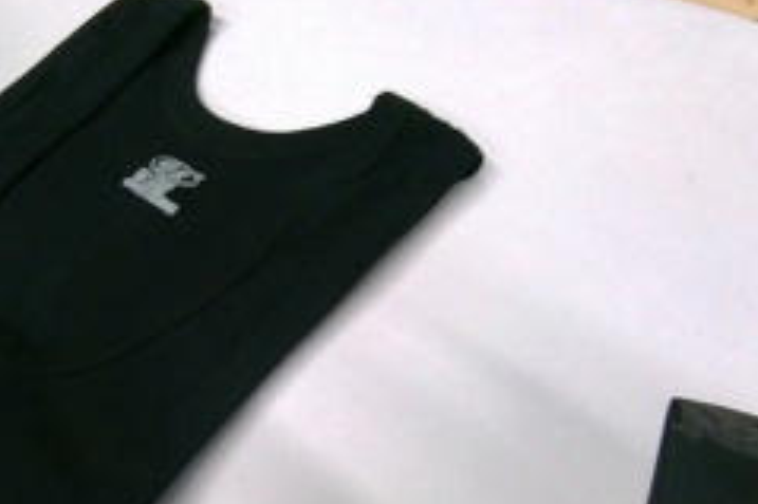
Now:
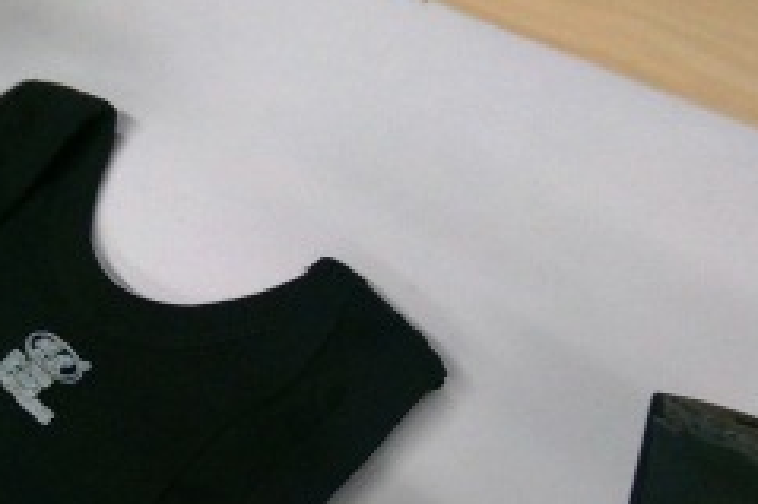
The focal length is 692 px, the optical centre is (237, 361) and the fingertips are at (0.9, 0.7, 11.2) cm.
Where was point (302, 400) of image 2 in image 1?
[374, 183]
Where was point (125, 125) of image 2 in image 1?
[217, 23]
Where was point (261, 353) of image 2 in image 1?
[340, 156]
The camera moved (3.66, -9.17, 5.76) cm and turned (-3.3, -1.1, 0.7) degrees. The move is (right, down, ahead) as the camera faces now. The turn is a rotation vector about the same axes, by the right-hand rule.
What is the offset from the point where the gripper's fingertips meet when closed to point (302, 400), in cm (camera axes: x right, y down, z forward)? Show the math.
Match in image 1: (374, 183)
Lens distortion: small
With the camera's turn undone = (374, 183) rotated by (3.3, 1.1, -0.7) degrees = (388, 137)
Disparity in y = 137 − 400 = -263 px
Pixels from centre = 137 − 361 = -224 px
Depth = (focal length × move down − pixels from centre × move ahead) ÷ disparity = (692 × (-9.17) − (-224) × 5.76) ÷ (-263) = (-6345.64 − (-1290.24)) ÷ (-263) = -5055.4 ÷ (-263) = 19.2 cm
Right of the camera = (x − centre x) × depth ÷ focal length = (302 − 237) × 19.2 ÷ 692 = 1.8 cm
Down from the camera = (y − centre y) × depth ÷ focal length = (400 − 361) × 19.2 ÷ 692 = 1.1 cm
Offset = (right, down, depth) − fingertips = (1.8, 1.1, 19.2) − (0.9, 0.7, 11.2) = (0.9, 0.4, 8.0) cm
Between the fingers? no
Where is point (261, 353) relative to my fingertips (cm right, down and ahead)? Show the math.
Match in image 1: (340, 156)
Lens distortion: small
With the camera's turn undone = (340, 156) rotated by (3.3, 1.1, -0.7) degrees = (353, 110)
Disparity in y = 110 − 353 = -243 px
Pixels from centre = 110 − 361 = -251 px
Depth = (focal length × move down − pixels from centre × move ahead) ÷ disparity = (692 × (-9.17) − (-251) × 5.76) ÷ (-243) = (-6345.64 − (-1445.76)) ÷ (-243) = -4899.88 ÷ (-243) = 20.2 cm
Right of the camera = (x − centre x) × depth ÷ focal length = (261 − 237) × 20.2 ÷ 692 = 0.7 cm
Down from the camera = (y − centre y) × depth ÷ focal length = (353 − 361) × 20.2 ÷ 692 = -0.2 cm
Offset = (right, down, depth) − fingertips = (0.7, -0.2, 20.2) − (0.9, 0.7, 11.2) = (-0.2, -0.9, 9.0) cm
Between the fingers? no
